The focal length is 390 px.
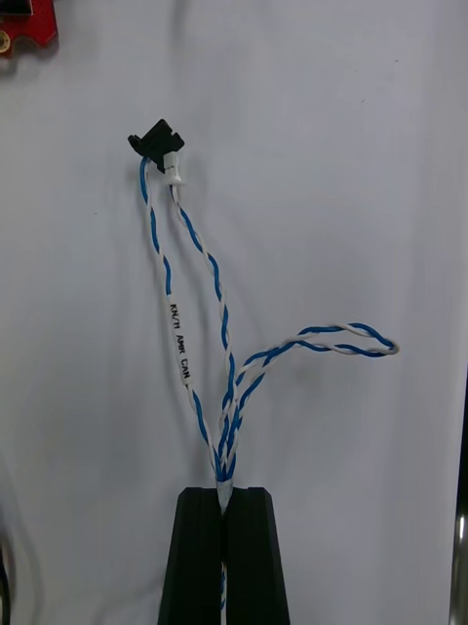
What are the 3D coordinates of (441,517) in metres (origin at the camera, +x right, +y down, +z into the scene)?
(0.070, 0.066, 0.123)

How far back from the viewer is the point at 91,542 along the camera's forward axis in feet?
0.375

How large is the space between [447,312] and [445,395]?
0.026 metres

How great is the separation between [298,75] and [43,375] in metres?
0.113

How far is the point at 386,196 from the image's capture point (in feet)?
0.373

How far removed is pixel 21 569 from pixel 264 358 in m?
0.096

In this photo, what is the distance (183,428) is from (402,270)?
0.080 m

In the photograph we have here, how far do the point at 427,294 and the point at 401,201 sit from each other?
0.029 m

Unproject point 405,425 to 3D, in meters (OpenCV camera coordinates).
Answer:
(0.056, 0.035, 0.119)

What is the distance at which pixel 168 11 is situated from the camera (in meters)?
0.106

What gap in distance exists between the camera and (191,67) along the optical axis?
107 millimetres

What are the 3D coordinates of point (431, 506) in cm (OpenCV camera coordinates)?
(6.6, 6.2, 12.2)

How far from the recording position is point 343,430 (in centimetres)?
11.8

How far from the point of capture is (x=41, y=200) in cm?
10.6

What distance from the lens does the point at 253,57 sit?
0.108 metres

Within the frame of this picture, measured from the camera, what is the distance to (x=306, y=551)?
0.120 meters

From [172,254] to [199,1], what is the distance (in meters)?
0.071

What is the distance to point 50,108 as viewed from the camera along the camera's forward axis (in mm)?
105
